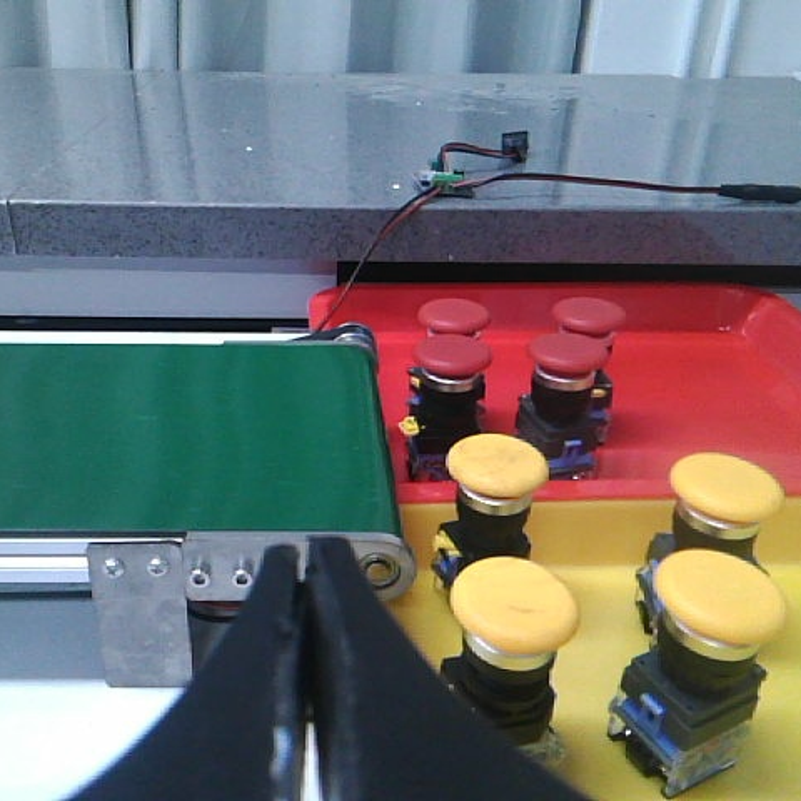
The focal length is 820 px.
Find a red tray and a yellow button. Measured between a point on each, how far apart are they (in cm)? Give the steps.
Red tray: at (718, 367), depth ≈ 54.5 cm
Yellow button: at (508, 599), depth ≈ 25.5 cm
Difference in the image plane ≈ 22.4 cm
Depth difference = 54.5 − 25.5 = 29.0 cm
Total distance = √(difference in the image plane² + depth difference²) = √(22.4² + 29.0²) = 36.6 cm
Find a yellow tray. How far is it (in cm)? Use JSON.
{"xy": [589, 541], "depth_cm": 37.5}
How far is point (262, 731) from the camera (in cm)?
7.0
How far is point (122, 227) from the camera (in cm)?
55.3
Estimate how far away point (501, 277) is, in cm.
58.8
